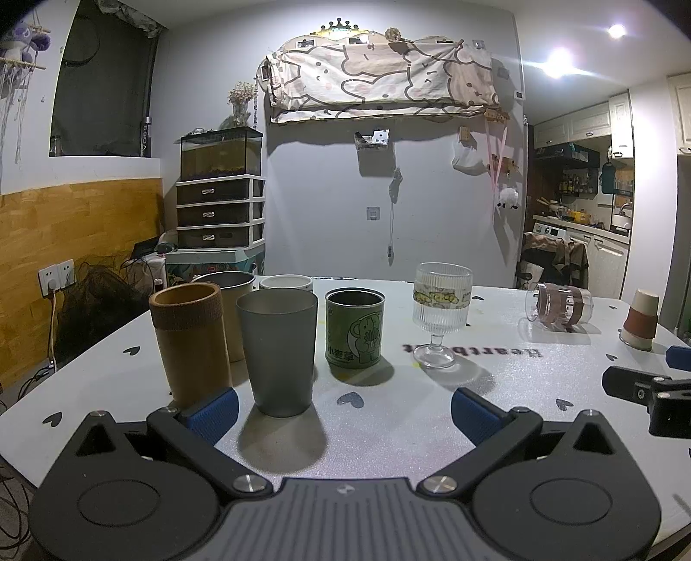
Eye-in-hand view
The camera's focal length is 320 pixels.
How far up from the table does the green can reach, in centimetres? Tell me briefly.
It stands 7.9 centimeters high.
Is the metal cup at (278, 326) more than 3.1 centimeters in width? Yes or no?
Yes.
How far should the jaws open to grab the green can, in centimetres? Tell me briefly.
Just about 6.5 centimeters.
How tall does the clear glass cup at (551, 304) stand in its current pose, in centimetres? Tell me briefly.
I'd say 6.7 centimeters.
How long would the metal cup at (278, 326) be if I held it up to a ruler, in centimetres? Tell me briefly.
That's around 12.3 centimeters.
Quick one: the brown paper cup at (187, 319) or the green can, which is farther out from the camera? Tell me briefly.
It's the green can.
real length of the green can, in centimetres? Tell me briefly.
I'd put the green can at 10.5 centimeters.
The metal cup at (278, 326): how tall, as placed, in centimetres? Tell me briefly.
Its top is 11.1 centimeters up.
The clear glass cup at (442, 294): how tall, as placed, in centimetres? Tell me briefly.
Its top is 11.7 centimeters up.
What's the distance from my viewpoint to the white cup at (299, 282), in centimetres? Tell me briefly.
Maybe 37.9 centimeters.
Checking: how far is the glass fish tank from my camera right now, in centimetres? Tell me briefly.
About 105.3 centimeters from the camera.
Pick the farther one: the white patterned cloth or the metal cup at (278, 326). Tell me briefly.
The white patterned cloth is further.
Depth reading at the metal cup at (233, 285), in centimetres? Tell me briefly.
39.7 centimeters or so.
